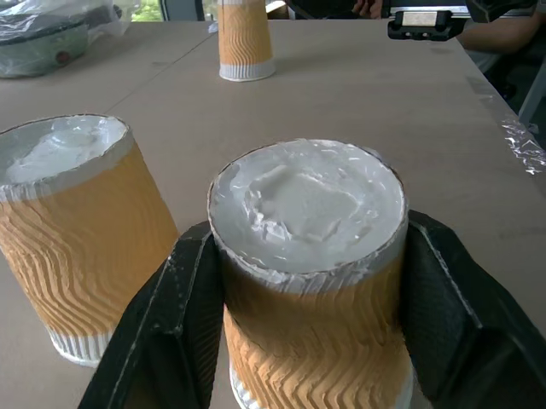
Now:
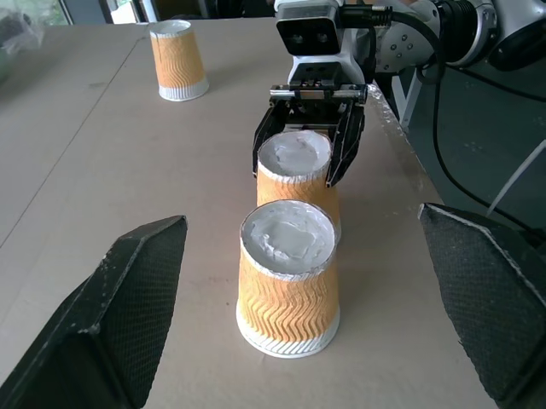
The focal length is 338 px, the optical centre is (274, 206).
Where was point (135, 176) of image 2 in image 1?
[157, 146]
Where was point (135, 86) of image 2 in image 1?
[196, 67]
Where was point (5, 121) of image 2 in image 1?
[61, 88]
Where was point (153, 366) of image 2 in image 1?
on the gripper
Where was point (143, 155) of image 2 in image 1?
[176, 126]
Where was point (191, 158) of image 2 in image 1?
[229, 135]
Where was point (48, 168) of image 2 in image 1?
hidden
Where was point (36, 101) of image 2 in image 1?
[97, 74]
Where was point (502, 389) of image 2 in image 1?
on the gripper
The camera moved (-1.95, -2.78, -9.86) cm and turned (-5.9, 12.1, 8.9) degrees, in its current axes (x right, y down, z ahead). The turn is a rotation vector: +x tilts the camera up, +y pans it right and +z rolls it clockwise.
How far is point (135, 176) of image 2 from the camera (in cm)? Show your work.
Same point in image 1: (157, 146)
Lens distortion: small
Without the rotation = (157, 146) rotated by (5.9, -12.1, -8.9) degrees = (53, 128)
Disparity in x = 53 - 135 = -82 px
Pixels from centre = 53 - 274 = -221 px
Depth = (focal length · move right - pixels from centre · move ahead) / disparity = (338 · (-1.95) - (-221) · (-9.86)) / (-82) = (-659.1 - 2179.06) / (-82) = -2838.16 / (-82) = 34.6 cm
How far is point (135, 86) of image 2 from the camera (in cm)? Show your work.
Same point in image 1: (196, 67)
Lens distortion: small
Without the rotation = (196, 67) rotated by (5.9, -12.1, -8.9) degrees = (82, 32)
Disparity in y = 32 - 86 = -54 px
Pixels from centre = 32 - 206 = -174 px
Depth = (focal length · move down - pixels from centre · move ahead) / disparity = (338 · (-2.78) - (-174) · (-9.86)) / (-54) = (-939.64 - 1715.64) / (-54) = -2655.28 / (-54) = 49.2 cm
